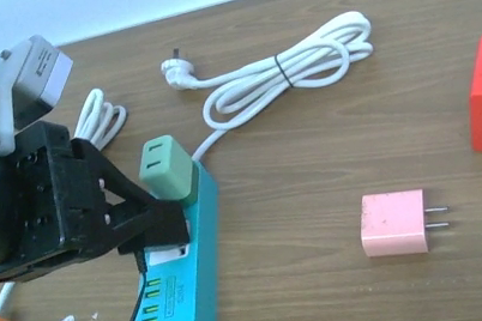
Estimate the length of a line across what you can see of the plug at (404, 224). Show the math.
Real size ≈ 4.2 cm
Edge pixels: (402, 192), (406, 252)
Size in pixels = √((406 − 402)² + (252 − 192)²) = 60 px
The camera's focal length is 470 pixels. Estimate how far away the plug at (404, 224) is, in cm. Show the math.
Depth = focal length × real size ÷ size in pixels = 470 × 4.2 ÷ 60 = 32.9 cm
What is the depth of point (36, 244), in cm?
23.0
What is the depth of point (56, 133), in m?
0.239
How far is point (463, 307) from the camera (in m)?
0.294
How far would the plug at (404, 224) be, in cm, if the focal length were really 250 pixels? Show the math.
Depth = focal length × real size ÷ size in pixels = 250 × 4.2 ÷ 60 = 17.5 cm
